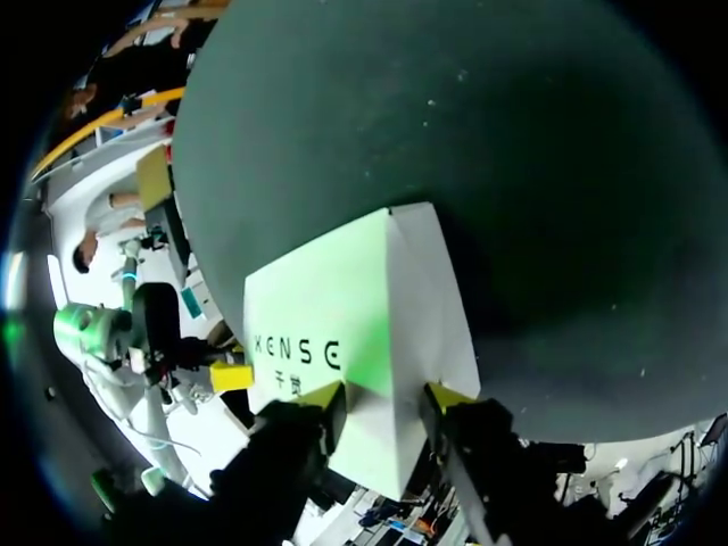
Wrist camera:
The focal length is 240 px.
- Guess how far point (247, 141) is from the lens. I need it in m.
= 0.188
- Guess how far point (445, 363) is from the lens. I need it in m.
= 0.114
- Guess how far point (323, 375) is from the lens. I need it in m.
= 0.119
- Guess how far point (406, 289) is from the lens. I need it in m.
= 0.100
